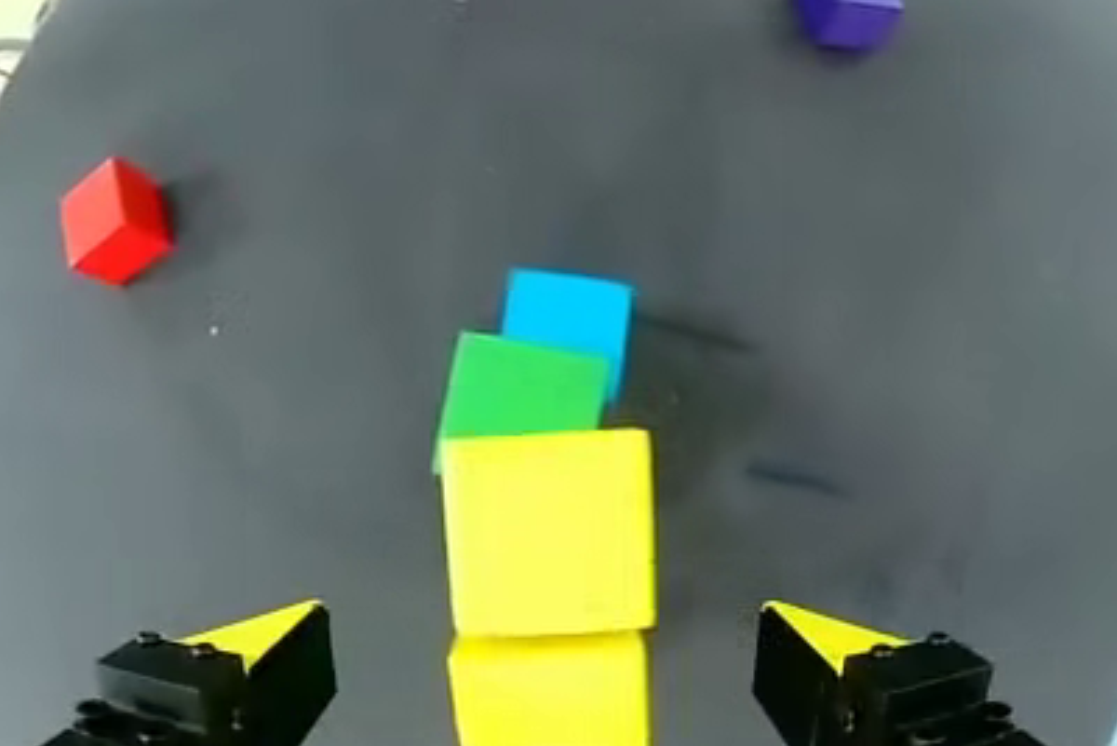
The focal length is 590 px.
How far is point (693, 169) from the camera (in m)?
0.178
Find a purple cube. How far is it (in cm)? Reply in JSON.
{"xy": [847, 4], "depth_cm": 15.8}
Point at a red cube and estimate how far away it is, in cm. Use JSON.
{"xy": [115, 216], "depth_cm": 14.4}
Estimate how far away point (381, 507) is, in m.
0.171
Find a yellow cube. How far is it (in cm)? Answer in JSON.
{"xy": [551, 711], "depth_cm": 8.2}
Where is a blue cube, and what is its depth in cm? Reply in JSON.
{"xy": [557, 311], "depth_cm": 14.6}
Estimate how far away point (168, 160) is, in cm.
17.6
